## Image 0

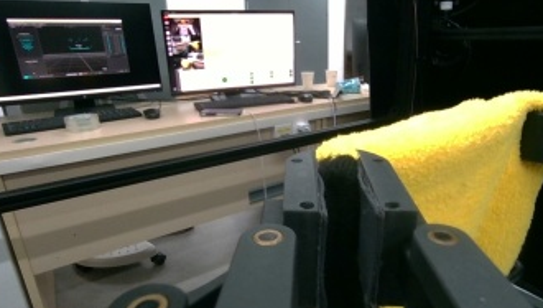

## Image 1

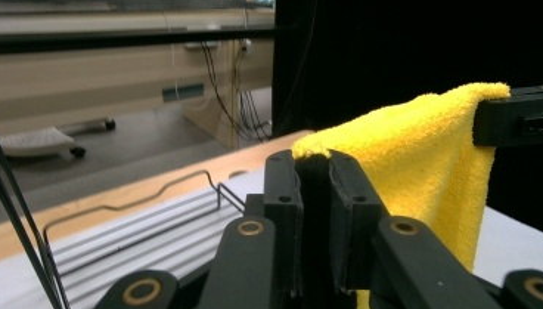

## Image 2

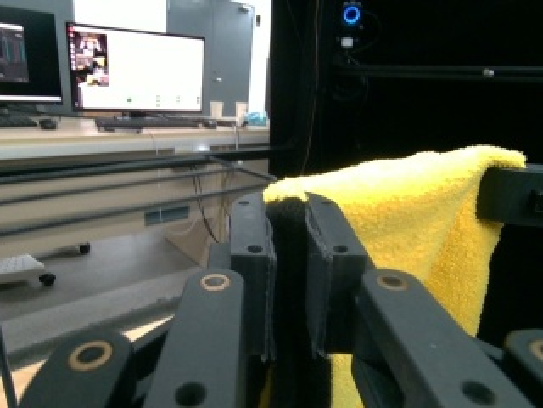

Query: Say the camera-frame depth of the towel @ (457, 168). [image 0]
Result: ~0.12 m
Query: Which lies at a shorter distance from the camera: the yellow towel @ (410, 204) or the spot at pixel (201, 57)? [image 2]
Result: the yellow towel @ (410, 204)
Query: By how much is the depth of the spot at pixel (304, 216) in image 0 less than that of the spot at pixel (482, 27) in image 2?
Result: 1.04 m
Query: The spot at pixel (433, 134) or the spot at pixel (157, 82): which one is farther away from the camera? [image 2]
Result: the spot at pixel (157, 82)
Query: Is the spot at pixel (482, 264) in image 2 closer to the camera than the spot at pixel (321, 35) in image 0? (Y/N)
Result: Y
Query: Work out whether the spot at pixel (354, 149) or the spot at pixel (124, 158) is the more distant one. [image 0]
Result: the spot at pixel (124, 158)
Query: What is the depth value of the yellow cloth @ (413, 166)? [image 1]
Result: ~0.12 m
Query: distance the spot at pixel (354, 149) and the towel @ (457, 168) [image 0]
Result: ~0.04 m
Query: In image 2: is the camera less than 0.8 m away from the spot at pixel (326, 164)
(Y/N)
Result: N
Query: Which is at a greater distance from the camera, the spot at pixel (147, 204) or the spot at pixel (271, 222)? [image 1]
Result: the spot at pixel (147, 204)
